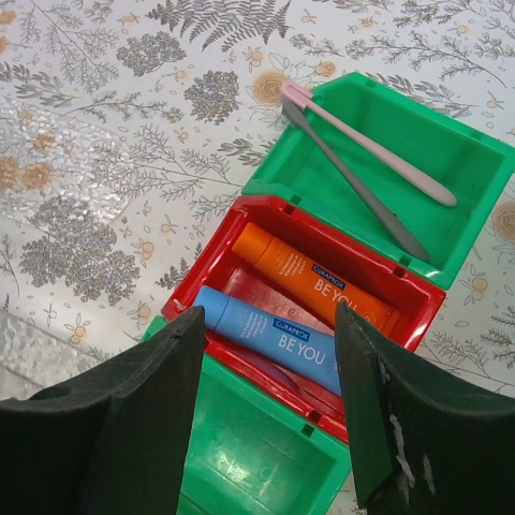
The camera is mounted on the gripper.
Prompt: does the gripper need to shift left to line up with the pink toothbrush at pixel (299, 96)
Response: no

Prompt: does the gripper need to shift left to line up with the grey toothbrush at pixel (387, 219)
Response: no

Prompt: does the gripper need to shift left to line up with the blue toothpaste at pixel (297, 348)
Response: no

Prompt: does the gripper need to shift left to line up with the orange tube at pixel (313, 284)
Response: no

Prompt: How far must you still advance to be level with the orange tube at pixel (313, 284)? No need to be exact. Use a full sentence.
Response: The approach depth from the fingertips to the orange tube at pixel (313, 284) is about 117 mm.

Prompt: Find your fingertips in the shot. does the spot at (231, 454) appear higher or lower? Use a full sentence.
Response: In the shot, the spot at (231, 454) appears lower than the fingertips.

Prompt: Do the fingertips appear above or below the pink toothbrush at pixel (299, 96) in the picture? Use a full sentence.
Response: The fingertips appear below the pink toothbrush at pixel (299, 96) in the picture.

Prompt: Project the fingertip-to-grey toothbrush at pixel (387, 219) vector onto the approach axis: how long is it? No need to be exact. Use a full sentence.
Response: Projected onto the approach axis, the distance from the fingertips to the grey toothbrush at pixel (387, 219) comes to 175 mm.

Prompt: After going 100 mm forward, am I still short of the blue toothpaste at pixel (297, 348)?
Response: no

